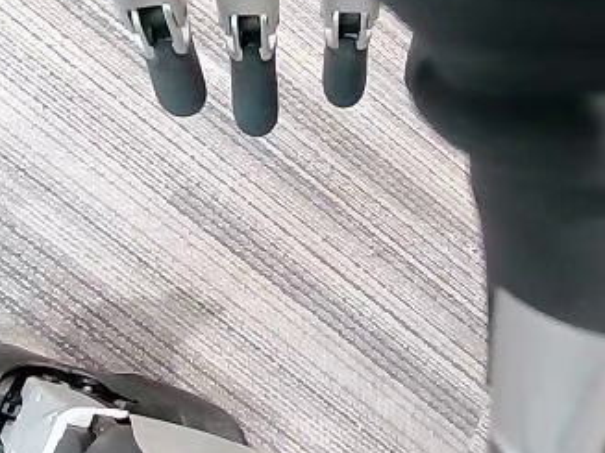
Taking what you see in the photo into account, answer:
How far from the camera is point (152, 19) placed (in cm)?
12.6

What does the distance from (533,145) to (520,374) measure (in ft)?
0.09

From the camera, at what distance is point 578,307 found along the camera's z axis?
5.2 centimetres

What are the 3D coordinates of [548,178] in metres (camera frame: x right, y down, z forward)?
(0.020, -0.004, 0.046)

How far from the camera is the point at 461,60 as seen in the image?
46 mm

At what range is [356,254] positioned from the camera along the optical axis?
0.50 m

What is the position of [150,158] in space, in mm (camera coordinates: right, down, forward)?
(-129, -59, 467)

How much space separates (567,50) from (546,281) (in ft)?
0.07

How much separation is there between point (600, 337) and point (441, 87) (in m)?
0.03

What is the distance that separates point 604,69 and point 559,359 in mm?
29

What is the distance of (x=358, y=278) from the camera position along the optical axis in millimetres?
493

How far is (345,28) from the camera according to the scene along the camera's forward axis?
0.16 meters

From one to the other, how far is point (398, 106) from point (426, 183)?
8.2 centimetres

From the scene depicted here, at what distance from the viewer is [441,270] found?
51.8 centimetres

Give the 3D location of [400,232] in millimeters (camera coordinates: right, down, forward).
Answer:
(90, 4, 514)

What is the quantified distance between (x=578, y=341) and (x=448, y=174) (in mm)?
509

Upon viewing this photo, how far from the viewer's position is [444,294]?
513 mm

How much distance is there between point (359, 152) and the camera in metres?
0.52
